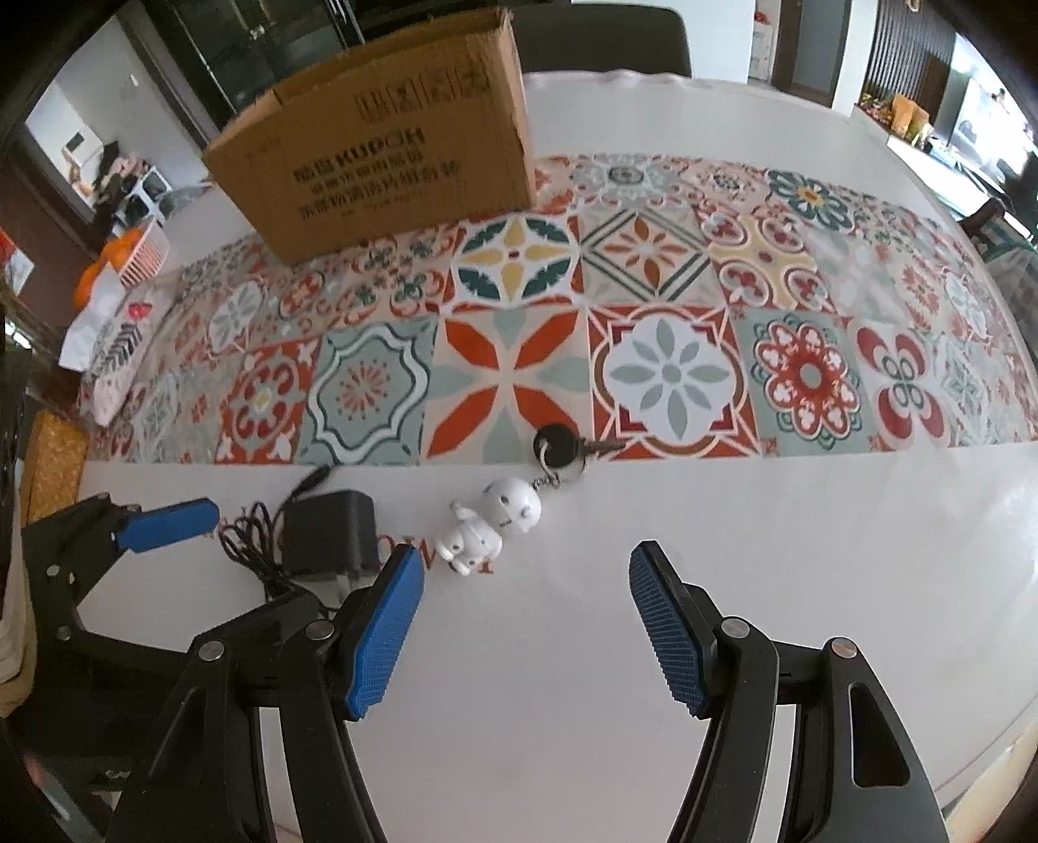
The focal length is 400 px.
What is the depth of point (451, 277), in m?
0.253
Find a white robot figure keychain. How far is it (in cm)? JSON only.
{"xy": [506, 510], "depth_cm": 16.7}
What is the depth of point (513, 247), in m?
0.255
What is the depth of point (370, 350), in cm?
24.2
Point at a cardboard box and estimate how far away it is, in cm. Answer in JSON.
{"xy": [401, 133], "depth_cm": 19.1}
